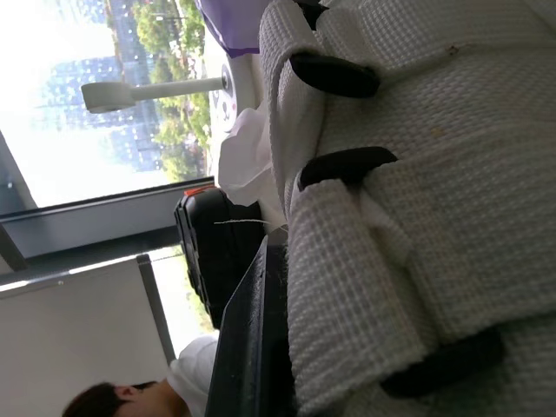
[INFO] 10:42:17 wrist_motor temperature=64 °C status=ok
Compute the norm of the vector from pixel (342,122) to the white woven straps seen at (416,174). Measure in m.
around 0.020 m
what depth is the white woven straps seen at (416,174) at
Measure in m.
around 0.056 m
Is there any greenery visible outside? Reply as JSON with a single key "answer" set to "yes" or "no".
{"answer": "yes"}
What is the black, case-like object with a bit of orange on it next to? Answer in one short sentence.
It is next to the window.
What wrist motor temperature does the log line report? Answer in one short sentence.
The log reports a wrist motor temperature of 64 °C.
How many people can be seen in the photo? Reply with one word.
One
